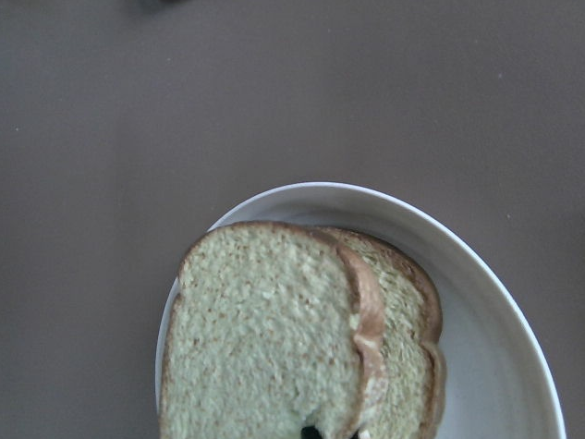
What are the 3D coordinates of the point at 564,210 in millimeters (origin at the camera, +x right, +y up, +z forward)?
(106, 4, 166)

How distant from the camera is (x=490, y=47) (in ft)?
0.60

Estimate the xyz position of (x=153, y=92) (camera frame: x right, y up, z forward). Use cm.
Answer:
(-10.1, 9.2, 31.1)

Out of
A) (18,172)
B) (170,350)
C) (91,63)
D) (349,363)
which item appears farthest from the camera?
(18,172)

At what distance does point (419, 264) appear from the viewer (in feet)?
0.61

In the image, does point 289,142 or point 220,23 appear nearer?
point 289,142

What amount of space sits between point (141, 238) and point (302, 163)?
0.14 m

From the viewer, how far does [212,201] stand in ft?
0.89

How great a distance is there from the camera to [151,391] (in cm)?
29.6

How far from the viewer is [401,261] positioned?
0.594ft

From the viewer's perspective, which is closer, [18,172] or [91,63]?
[91,63]

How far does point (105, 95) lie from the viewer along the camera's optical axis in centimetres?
34.5

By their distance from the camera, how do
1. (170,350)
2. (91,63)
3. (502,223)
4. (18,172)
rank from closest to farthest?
(502,223) < (170,350) < (91,63) < (18,172)

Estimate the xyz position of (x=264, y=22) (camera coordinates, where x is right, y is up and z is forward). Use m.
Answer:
(-0.017, 0.118, 0.256)

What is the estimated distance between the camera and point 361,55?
21.9 cm

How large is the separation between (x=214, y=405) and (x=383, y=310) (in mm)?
85

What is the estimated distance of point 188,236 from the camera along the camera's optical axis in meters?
0.28

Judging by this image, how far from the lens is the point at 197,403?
0.635 ft

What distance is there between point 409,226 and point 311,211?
0.05m

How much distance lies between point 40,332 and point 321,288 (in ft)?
1.08

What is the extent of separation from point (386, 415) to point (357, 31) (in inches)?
7.21

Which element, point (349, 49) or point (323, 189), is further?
point (349, 49)

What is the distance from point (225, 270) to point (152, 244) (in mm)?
127
